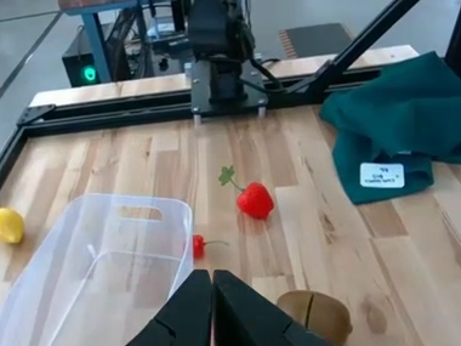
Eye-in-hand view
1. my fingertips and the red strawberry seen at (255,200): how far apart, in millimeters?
374 millimeters away.
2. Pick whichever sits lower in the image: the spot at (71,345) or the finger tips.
The spot at (71,345) is lower in the image.
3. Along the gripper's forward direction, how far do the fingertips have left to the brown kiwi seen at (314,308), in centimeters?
19.7 centimeters.
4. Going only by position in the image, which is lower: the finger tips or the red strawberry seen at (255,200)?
In the image, the finger tips appear lower than the red strawberry seen at (255,200).
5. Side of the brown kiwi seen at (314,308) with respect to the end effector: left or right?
I'd say right.
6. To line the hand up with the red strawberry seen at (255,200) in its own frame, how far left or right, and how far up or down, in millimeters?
Go 77 millimeters right and 82 millimeters down.
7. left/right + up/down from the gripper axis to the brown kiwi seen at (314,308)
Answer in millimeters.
You'd move 104 millimeters right and 130 millimeters down.
